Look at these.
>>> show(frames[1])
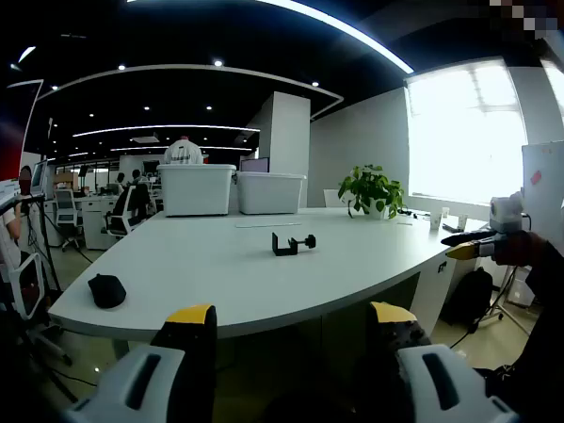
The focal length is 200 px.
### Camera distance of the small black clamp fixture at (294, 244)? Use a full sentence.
In this image, the depth of the small black clamp fixture at (294, 244) is roughly 0.503 m.

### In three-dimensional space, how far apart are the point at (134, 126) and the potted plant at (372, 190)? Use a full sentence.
The distance from the point at (134, 126) to the potted plant at (372, 190) is 5.723 m.

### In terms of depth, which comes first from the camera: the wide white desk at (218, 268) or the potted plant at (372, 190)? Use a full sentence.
The nearer to the camera, of the wide white desk at (218, 268) and the potted plant at (372, 190), is the wide white desk.

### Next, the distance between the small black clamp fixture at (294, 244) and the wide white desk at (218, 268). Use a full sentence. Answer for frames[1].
The distance of the small black clamp fixture at (294, 244) from the wide white desk at (218, 268) is about 0.202 m.

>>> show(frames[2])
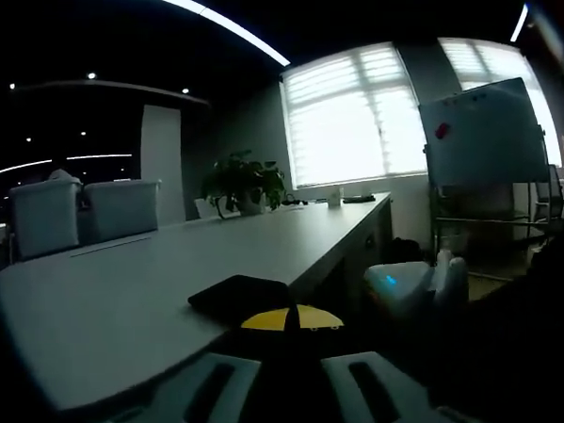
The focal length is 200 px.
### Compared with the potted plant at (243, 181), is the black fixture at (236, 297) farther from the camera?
no

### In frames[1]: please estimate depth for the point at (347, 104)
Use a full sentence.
In camera coordinates, the point at (347, 104) has a depth of 3.416 m.

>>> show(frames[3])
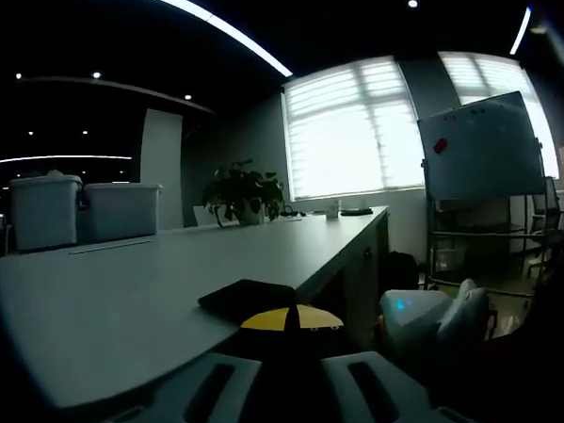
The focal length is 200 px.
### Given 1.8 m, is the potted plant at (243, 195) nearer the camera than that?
yes

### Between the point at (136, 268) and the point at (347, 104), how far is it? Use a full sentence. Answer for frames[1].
The 3D distance between the point at (347, 104) and the point at (136, 268) comes to 4.154 m.

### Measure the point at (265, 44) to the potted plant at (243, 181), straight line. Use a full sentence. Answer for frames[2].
From the point at (265, 44) to the potted plant at (243, 181) it is 1.878 m.

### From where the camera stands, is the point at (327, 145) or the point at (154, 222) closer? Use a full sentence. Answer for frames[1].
Depth-wise, of the point at (327, 145) and the point at (154, 222), the nearer is the point at (154, 222).

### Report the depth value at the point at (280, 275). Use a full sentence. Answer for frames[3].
Judging by eye, the point at (280, 275) is 0.183 m from the camera.

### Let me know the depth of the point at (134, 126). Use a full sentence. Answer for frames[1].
From where the picture was taken, the point at (134, 126) is about 3.879 m away.

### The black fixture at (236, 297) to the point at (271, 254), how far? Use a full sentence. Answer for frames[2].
Going straight from the black fixture at (236, 297) to the point at (271, 254) covers 0.104 m.

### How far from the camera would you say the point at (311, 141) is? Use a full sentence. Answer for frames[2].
The photo places the point at (311, 141) at a depth of 2.401 m.

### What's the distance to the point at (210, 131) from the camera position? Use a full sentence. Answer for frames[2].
From where the picture was taken, the point at (210, 131) is about 3.445 m away.

